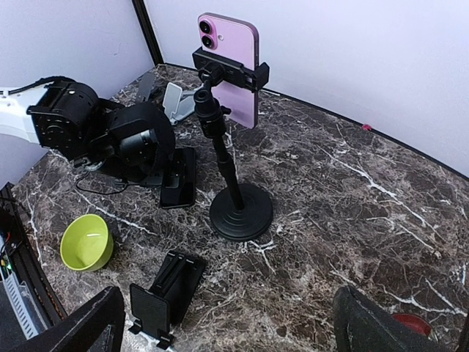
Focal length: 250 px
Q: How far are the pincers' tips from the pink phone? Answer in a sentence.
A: I estimate 22 centimeters.
